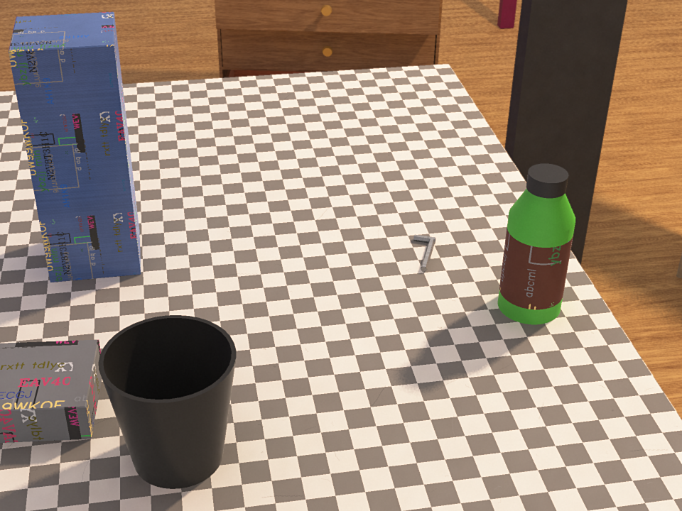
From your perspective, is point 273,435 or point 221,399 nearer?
point 221,399

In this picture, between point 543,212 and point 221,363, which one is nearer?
point 221,363

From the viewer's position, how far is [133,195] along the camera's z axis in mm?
849

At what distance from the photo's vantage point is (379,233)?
0.921m

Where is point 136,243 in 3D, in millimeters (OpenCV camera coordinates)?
(-170, -10, 845)

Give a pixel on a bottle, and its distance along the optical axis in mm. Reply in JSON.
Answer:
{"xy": [537, 248], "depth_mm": 773}

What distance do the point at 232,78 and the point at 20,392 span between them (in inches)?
23.22

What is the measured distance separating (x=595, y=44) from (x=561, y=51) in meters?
0.073

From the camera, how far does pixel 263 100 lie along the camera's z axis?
1.146 m

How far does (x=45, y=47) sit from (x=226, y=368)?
10.88 inches

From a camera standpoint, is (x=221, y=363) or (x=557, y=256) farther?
(x=557, y=256)

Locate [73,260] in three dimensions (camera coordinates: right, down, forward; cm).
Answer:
(-22.1, 0.4, 84.4)

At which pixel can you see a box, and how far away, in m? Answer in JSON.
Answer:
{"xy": [77, 143], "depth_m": 0.786}

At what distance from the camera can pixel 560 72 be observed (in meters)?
2.109

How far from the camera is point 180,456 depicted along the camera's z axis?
2.109 ft

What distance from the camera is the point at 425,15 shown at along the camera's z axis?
8.430 ft

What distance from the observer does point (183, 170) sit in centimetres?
101.2

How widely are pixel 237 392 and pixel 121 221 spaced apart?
0.613 ft

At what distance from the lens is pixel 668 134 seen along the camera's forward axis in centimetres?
310.2
